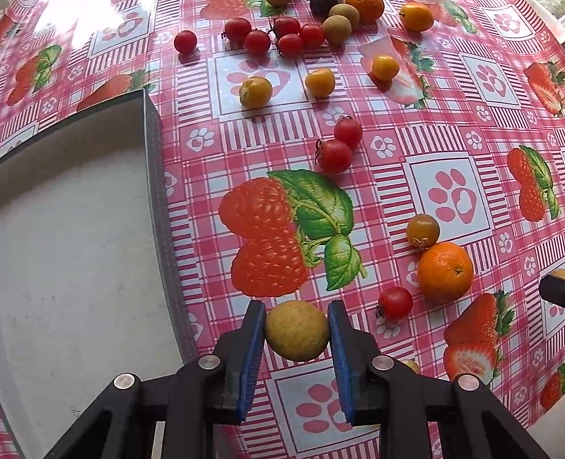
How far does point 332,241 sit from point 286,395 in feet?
0.343

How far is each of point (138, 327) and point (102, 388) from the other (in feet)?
0.200

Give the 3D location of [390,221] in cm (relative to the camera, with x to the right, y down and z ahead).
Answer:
(7.3, -0.6, 18.3)

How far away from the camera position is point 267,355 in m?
0.165

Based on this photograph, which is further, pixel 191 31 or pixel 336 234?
pixel 191 31

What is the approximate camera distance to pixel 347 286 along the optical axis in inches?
6.85

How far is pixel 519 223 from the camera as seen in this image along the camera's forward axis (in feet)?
0.626

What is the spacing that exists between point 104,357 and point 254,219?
0.143m

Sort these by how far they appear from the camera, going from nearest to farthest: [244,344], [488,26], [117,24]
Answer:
[244,344] < [117,24] < [488,26]

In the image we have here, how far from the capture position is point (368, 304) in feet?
0.567

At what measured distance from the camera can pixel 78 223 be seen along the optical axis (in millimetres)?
168

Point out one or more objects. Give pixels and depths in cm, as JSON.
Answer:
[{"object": "grey tray", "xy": [152, 178], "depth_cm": 14.5}, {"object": "brownish tomato", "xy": [423, 231], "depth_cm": 16.5}, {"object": "round tan fruit", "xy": [296, 335], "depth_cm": 10.2}, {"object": "red cherry tomato", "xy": [395, 303], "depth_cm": 15.7}]

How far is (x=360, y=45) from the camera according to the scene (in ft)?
0.691

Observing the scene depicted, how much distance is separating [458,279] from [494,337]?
0.286 ft

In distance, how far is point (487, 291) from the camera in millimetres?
175

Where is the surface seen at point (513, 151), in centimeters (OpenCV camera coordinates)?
(22.5, -7.9, 20.3)

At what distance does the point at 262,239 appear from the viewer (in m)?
0.177

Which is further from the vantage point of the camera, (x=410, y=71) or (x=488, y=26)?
(x=488, y=26)
